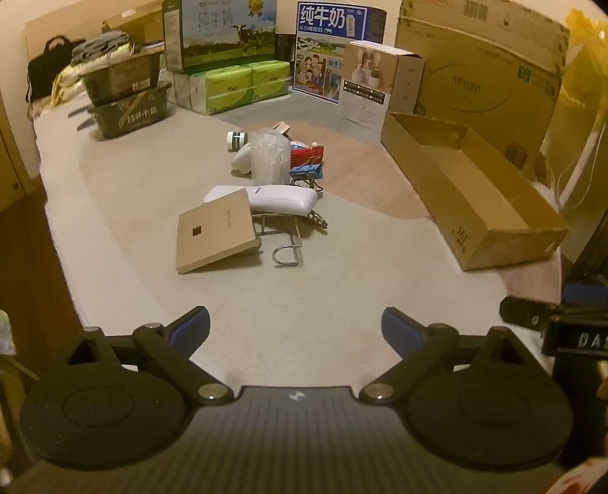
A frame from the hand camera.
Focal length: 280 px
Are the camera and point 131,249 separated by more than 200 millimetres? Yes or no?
Yes.
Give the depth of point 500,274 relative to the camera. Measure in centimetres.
29.1 centimetres.
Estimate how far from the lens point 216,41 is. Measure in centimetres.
51.7 centimetres.
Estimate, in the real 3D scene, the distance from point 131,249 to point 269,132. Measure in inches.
8.4 inches.
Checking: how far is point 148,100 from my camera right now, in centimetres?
50.1 centimetres.
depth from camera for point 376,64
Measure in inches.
18.4 inches.
